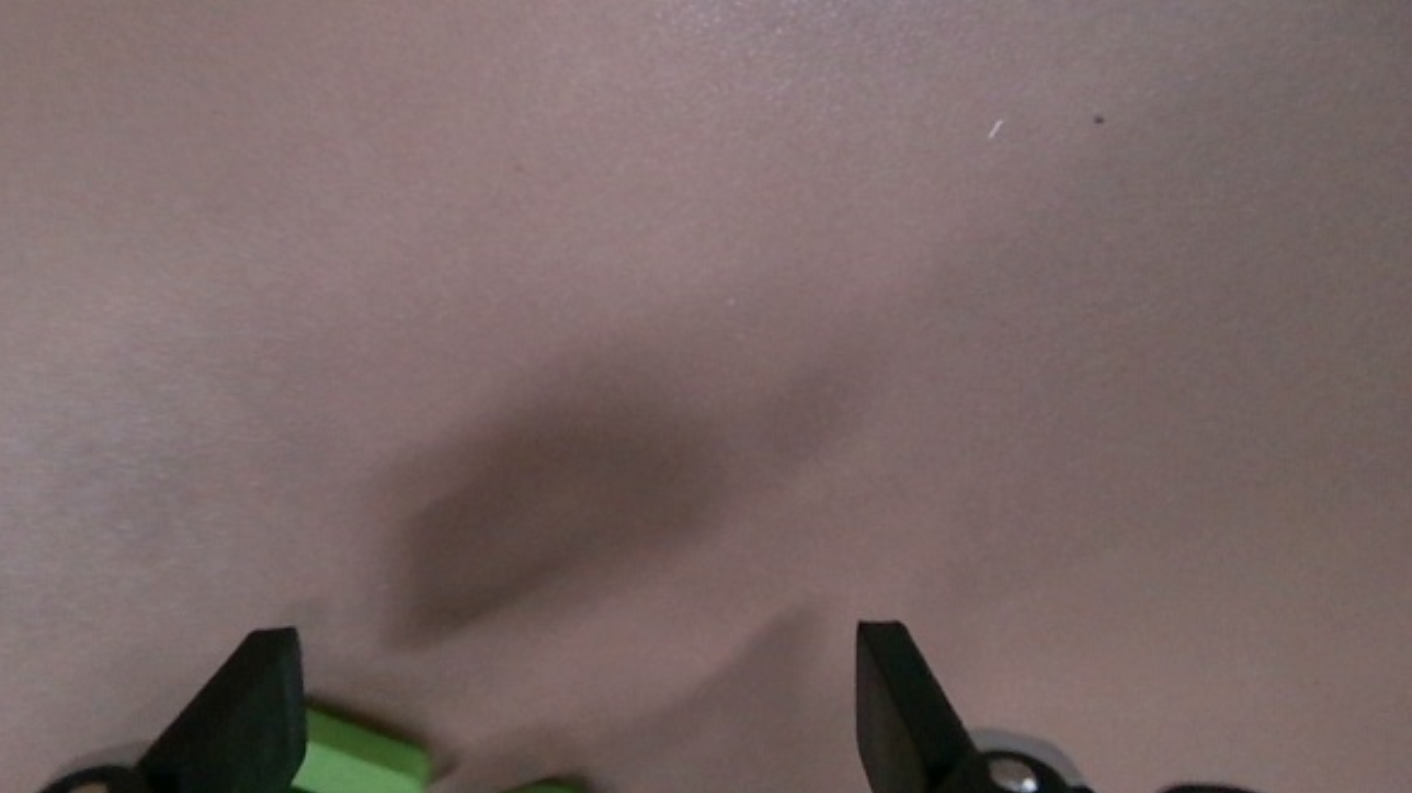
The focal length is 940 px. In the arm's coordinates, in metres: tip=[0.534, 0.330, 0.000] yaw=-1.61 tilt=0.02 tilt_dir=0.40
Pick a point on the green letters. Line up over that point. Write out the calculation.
Green letters: pixel (369, 784)
Spot straight below the gripper: (581, 627)
Gap right in the picture ≈ -0.037 m
Gap up in the picture ≈ -0.024 m
Picture right, in the arm's axes = (cos(yaw), sin(yaw)) = (cos(-1.61), sin(-1.61)) = (-0.039, -0.999)
Picture up, in the arm's axes = (-sin(yaw), cos(yaw)) = (0.999, -0.039)
Move = gap right · picture right + gap up · picture up = -0.037 · (-0.039, -0.999) + (-0.024) · (0.999, -0.039) = (-0.023, 0.038) m
Goal = tip + move = (0.534, 0.330) + (-0.023, 0.038) = (0.511, 0.368) m
Distance to move = √((-0.023)² + 0.038²) = 0.044 m
Lined up already (within 0.02 m)? 0.044 ≥ 0.02, so no
